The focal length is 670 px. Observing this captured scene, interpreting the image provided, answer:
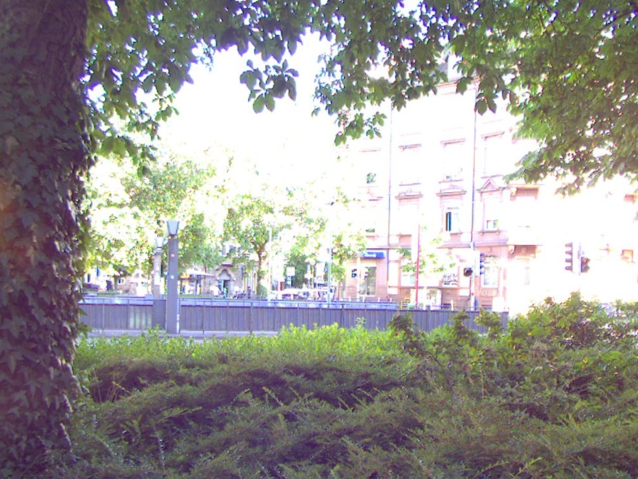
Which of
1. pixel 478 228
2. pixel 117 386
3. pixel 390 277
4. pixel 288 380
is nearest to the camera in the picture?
pixel 288 380

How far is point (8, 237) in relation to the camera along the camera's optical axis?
3315 mm

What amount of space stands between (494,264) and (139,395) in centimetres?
4354

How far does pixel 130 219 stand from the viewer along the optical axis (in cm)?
3544

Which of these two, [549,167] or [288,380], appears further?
[549,167]

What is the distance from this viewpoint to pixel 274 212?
117 ft

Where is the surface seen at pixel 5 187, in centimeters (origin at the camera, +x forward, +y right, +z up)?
(330, -156, 25)

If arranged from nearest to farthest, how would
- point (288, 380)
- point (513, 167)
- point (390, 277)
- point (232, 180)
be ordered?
point (288, 380)
point (513, 167)
point (232, 180)
point (390, 277)

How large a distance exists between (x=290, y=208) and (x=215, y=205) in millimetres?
4144

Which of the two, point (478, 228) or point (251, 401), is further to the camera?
point (478, 228)

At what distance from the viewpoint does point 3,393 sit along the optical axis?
3.25 meters

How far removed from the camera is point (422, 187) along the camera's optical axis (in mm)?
50357

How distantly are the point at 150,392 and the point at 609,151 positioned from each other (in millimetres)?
7293

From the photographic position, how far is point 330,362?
5647mm

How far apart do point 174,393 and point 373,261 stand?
156 feet

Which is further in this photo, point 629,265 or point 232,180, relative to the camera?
point 629,265

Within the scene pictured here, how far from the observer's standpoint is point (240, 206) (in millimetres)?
38782

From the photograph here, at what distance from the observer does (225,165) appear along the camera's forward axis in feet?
121

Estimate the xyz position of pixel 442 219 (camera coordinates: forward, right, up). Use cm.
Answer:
(5411, 968, 140)

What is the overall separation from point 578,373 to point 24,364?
213 inches

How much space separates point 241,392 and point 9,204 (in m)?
1.91

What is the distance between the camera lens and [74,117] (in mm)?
3750

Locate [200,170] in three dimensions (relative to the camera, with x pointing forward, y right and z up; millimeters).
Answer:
(36015, -6376, 3521)
